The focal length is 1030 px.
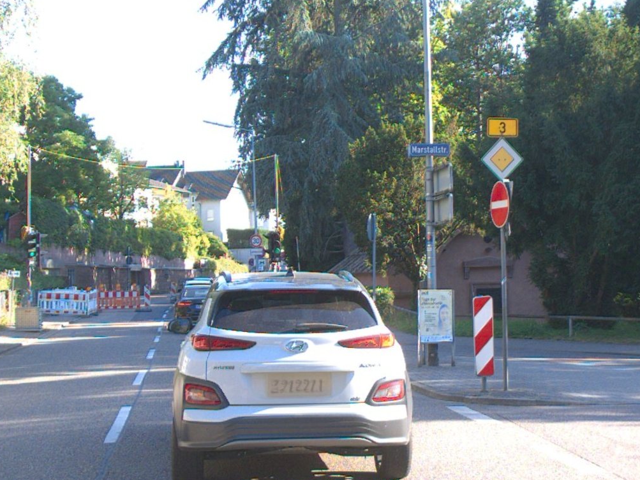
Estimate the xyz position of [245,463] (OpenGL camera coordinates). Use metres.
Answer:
(-0.53, -1.52, -7.33)

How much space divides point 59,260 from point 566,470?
199 feet

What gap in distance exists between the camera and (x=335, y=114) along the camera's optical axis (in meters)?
51.3

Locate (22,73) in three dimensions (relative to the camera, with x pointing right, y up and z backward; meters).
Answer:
(-7.22, 3.85, -25.44)

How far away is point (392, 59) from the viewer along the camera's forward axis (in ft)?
193

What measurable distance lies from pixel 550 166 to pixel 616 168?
3178 millimetres

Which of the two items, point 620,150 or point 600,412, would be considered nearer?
point 600,412

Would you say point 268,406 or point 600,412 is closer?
point 268,406

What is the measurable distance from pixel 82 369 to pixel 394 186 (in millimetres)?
16377

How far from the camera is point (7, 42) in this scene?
25113mm

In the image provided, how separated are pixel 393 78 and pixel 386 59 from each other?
2.12 metres

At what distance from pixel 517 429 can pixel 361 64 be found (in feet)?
153

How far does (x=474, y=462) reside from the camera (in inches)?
334

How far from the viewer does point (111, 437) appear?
33.6 ft

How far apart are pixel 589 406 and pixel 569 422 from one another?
5.39ft

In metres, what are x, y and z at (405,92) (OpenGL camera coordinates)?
(4.72, 7.74, -56.81)

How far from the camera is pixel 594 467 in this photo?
831 cm

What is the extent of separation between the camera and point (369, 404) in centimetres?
697

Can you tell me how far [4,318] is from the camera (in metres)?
37.6

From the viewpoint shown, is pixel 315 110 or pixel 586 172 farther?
pixel 315 110

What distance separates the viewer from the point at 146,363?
2046cm

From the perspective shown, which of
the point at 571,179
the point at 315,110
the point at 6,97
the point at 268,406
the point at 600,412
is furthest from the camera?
the point at 315,110

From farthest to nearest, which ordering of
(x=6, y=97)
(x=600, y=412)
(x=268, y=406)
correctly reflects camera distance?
(x=6, y=97)
(x=600, y=412)
(x=268, y=406)
